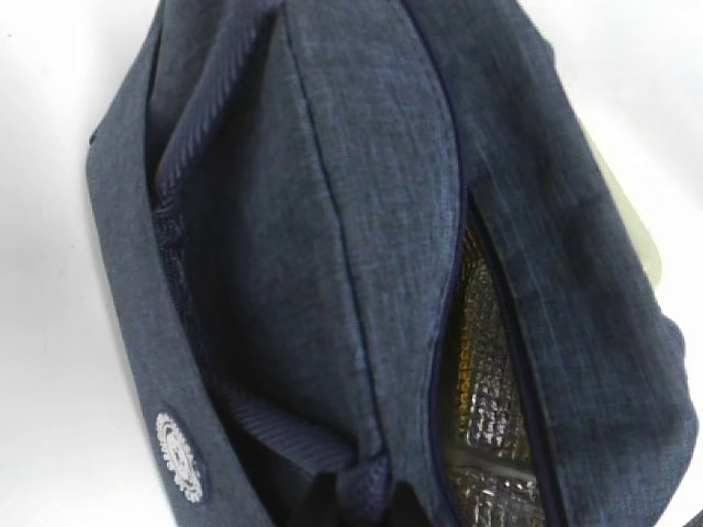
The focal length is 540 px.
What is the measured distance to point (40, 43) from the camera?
30.3 centimetres

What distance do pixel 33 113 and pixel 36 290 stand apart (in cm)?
9.6

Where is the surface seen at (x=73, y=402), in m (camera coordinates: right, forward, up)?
(-0.141, 0.275, -0.079)

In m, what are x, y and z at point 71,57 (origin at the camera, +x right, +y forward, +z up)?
(-0.157, 0.306, 0.106)

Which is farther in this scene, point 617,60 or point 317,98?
point 617,60

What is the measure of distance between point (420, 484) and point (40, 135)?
27.6cm

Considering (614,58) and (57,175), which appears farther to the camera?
(614,58)

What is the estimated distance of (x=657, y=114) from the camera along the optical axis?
1.343 feet

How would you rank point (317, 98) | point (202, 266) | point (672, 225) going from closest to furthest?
point (317, 98), point (202, 266), point (672, 225)

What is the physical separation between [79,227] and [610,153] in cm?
35.1

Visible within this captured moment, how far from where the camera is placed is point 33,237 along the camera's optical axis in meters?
0.284

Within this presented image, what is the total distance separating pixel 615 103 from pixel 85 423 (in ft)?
1.320

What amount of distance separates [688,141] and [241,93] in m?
0.393

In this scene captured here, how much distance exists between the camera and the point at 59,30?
0.307 metres

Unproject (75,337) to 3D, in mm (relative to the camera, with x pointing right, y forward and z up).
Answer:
(-142, 280, -47)

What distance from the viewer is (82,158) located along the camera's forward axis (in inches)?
11.68

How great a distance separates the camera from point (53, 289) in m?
0.282

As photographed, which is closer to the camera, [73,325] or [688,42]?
[73,325]

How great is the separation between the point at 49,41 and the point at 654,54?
419 mm

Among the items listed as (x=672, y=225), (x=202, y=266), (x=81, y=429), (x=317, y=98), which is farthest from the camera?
(x=672, y=225)

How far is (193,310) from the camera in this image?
0.171 m

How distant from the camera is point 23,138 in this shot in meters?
0.291

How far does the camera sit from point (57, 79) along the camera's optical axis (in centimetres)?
30.1
